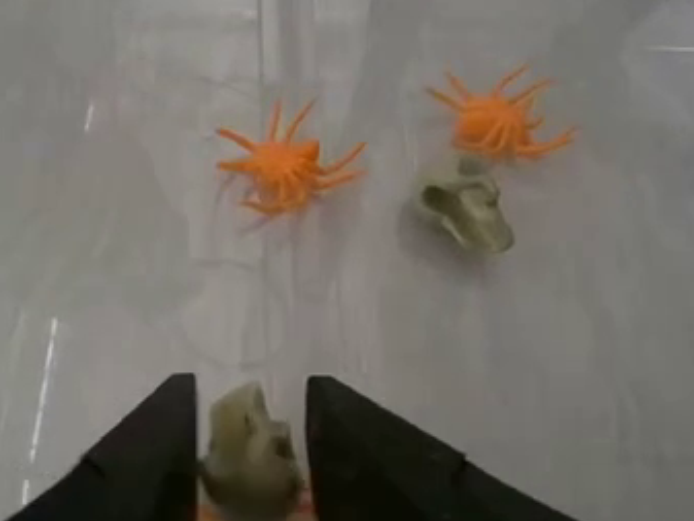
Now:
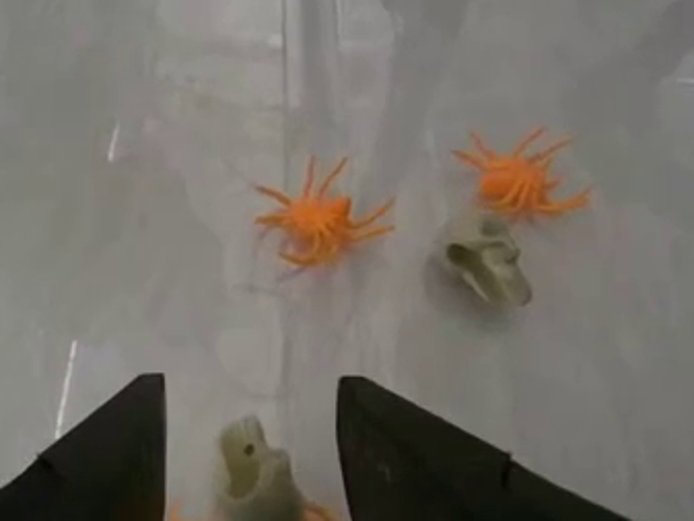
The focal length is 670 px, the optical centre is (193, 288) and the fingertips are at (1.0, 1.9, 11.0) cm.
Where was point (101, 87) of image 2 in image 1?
[64, 48]
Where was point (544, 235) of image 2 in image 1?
[526, 177]
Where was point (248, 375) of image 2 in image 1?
[210, 339]
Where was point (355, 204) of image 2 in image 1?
[324, 148]
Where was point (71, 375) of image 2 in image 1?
[50, 355]
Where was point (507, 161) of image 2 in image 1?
[486, 101]
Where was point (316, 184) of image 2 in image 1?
[282, 126]
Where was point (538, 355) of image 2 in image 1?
[520, 303]
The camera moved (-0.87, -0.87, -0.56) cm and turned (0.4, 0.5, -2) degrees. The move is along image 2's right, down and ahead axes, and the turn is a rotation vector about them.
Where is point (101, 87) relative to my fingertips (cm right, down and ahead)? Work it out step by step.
Match in image 1: (64, 48)
Lens distortion: small
With the camera's turn undone = (64, 48) rotated by (-0.4, -0.5, 2) degrees = (67, 48)
Parallax in y = 48 - 87 = -39 px
Pixels from centre = 48 - 288 = -240 px
Depth = (focal length · move down - pixels from centre · move ahead) / parallax = (670 · (-0.87) - (-240) · (-0.56)) / (-39) = (-582.9 - 134.4) / (-39) = -717.3 / (-39) = 18.4 cm
Right of the camera = (x - centre x) · depth / focal length = (101 - 193) · 18.4 / 670 = -2.5 cm
Down from the camera = (y - centre y) · depth / focal length = (87 - 288) · 18.4 / 670 = -5.5 cm
Offset = (right, down, depth) - fingertips = (-2.5, -5.5, 18.4) - (1.0, 1.9, 11.0) = (-3.5, -7.4, 7.4) cm
Between the fingers? no
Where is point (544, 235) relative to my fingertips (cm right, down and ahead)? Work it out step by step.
Match in image 1: (526, 177)
Lens distortion: small
With the camera's turn undone = (526, 177) rotated by (-0.4, -0.5, 2) degrees = (522, 194)
Parallax in y = 194 - 235 = -41 px
Pixels from centre = 194 - 288 = -94 px
Depth = (focal length · move down - pixels from centre · move ahead) / parallax = (670 · (-0.87) - (-94) · (-0.56)) / (-41) = (-582.9 - 52.64) / (-41) = -635.54 / (-41) = 15.5 cm
Right of the camera = (x - centre x) · depth / focal length = (544 - 193) · 15.5 / 670 = 8.1 cm
Down from the camera = (y - centre y) · depth / focal length = (235 - 288) · 15.5 / 670 = -1.2 cm
Offset = (right, down, depth) - fingertips = (8.1, -1.2, 15.5) - (1.0, 1.9, 11.0) = (7.1, -3.1, 4.5) cm
Between the fingers? no
